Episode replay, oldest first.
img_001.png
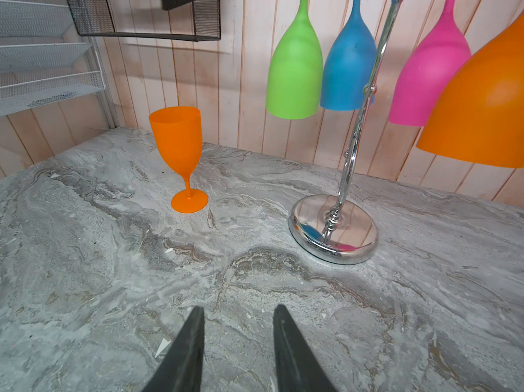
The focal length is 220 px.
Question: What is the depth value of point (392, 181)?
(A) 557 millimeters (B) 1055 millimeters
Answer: (A) 557 millimeters

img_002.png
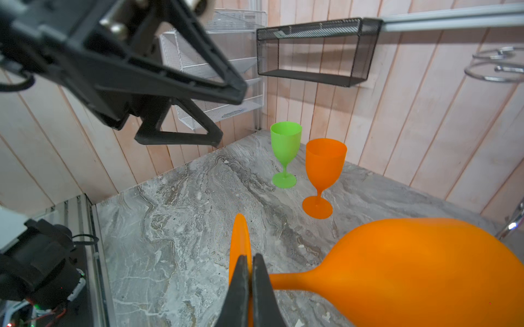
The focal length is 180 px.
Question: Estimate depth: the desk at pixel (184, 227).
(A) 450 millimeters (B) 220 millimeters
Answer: (A) 450 millimeters

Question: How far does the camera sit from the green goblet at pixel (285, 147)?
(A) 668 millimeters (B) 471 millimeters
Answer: (B) 471 millimeters

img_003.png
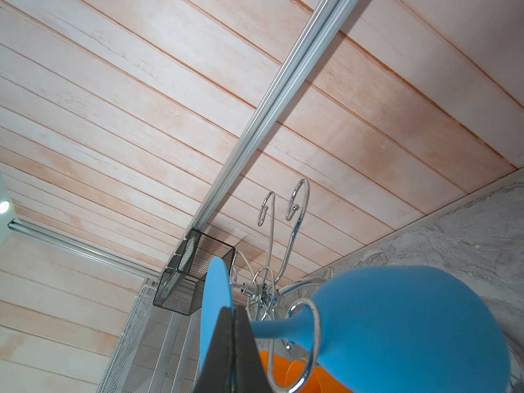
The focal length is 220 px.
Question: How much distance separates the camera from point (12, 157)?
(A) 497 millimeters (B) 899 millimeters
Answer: (A) 497 millimeters

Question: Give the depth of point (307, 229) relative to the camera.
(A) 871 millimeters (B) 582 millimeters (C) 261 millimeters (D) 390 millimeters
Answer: (B) 582 millimeters

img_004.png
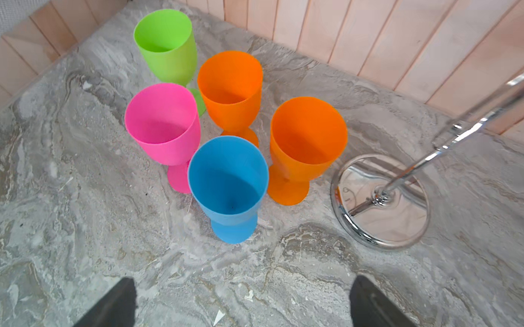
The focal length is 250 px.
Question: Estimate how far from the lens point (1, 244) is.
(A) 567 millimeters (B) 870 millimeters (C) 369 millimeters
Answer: (C) 369 millimeters

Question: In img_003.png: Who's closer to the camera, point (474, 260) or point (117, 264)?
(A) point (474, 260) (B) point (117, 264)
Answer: (A) point (474, 260)

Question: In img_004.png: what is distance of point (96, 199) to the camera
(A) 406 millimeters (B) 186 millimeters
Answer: (A) 406 millimeters

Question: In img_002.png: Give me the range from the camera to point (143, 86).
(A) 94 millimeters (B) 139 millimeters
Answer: (A) 94 millimeters

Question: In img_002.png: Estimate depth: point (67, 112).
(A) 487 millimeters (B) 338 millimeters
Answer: (A) 487 millimeters

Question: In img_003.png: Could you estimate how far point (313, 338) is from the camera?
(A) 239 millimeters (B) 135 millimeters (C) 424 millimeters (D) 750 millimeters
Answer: (B) 135 millimeters

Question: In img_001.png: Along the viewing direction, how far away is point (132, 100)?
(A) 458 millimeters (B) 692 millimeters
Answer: (B) 692 millimeters

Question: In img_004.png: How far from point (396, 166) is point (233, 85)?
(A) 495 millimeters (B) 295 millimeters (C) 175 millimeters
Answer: (B) 295 millimeters

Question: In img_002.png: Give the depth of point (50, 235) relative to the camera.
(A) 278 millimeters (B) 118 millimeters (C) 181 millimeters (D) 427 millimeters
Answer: (A) 278 millimeters

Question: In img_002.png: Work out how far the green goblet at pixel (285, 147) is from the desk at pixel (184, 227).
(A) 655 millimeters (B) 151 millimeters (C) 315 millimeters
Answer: (C) 315 millimeters

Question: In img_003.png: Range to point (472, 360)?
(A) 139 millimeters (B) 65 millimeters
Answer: (A) 139 millimeters

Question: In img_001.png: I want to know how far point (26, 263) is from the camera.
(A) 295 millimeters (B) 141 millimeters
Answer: (A) 295 millimeters

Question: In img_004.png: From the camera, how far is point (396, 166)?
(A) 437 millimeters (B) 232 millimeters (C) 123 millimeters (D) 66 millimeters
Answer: (A) 437 millimeters

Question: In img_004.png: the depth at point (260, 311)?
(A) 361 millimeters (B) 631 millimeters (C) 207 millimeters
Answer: (A) 361 millimeters

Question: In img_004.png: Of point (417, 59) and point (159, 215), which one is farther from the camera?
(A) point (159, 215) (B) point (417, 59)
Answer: (B) point (417, 59)

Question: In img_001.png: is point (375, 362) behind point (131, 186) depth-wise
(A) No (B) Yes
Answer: (A) No

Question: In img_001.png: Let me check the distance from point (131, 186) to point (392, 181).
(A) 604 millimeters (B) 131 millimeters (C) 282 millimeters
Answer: (A) 604 millimeters

